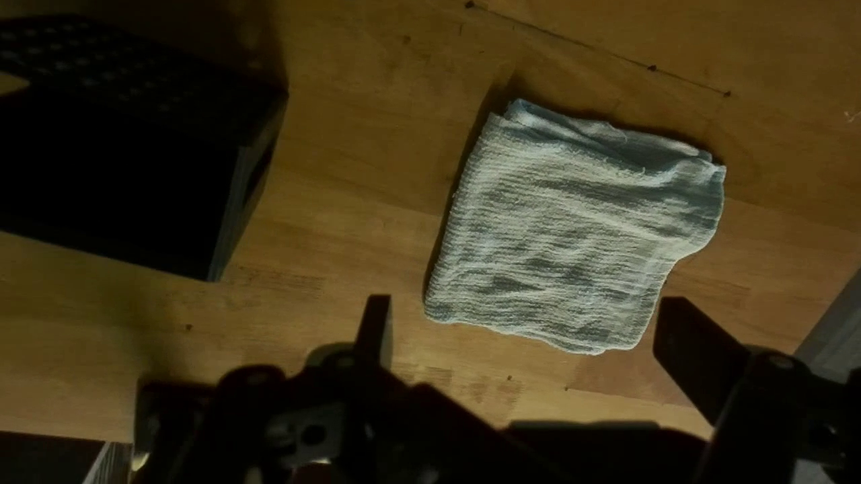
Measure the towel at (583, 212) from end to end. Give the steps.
True size ≈ 20.3 cm
Edge pixels: (549, 343), (607, 123)
Size in the image = √((607 - 549)² + (343 - 123)²) = 228 px
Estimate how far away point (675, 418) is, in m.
0.56
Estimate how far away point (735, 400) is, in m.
0.09
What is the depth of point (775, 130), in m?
0.40
